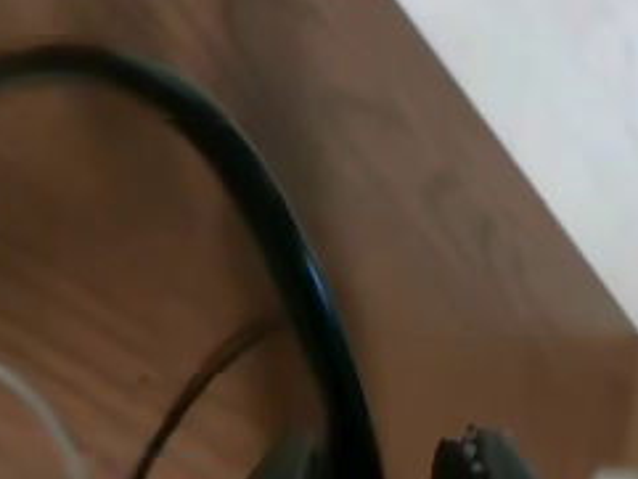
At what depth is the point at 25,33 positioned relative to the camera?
1.185 ft

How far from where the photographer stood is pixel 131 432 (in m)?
0.416

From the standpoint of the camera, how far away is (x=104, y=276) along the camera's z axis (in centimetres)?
40.0

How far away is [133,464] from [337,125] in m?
0.235

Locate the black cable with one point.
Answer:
[236, 175]

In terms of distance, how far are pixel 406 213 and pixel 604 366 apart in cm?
47.8

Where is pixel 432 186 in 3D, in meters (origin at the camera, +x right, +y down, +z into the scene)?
(0.086, -0.040, 0.640)

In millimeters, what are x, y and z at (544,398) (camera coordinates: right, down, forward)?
(217, 152, 824)

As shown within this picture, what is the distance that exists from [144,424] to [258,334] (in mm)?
87

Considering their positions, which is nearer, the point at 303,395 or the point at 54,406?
the point at 54,406

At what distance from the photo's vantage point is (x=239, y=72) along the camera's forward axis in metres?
0.465

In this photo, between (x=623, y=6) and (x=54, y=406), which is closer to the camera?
(x=54, y=406)

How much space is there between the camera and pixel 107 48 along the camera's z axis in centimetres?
38.5

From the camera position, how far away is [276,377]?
500 millimetres

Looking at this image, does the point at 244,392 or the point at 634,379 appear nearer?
the point at 244,392

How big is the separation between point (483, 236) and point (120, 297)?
37.8 centimetres

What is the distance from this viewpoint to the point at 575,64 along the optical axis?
60.3 centimetres

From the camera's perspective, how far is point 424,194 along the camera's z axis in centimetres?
62.9
